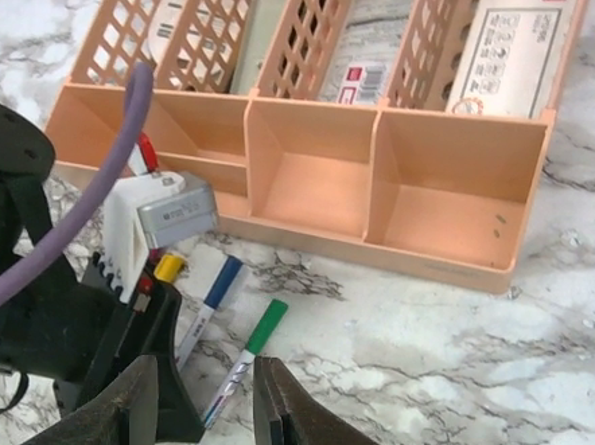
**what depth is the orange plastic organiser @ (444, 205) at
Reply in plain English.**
It's 0.344 m away.

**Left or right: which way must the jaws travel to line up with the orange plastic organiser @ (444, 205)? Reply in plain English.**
Confirmed: right.

